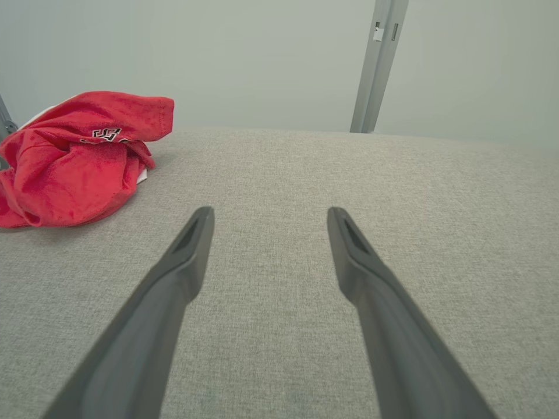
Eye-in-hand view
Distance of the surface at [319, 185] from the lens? 12.1 in
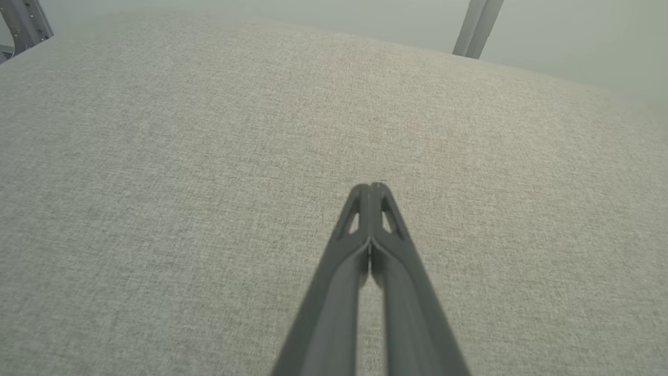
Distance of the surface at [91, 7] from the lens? 26.5 in
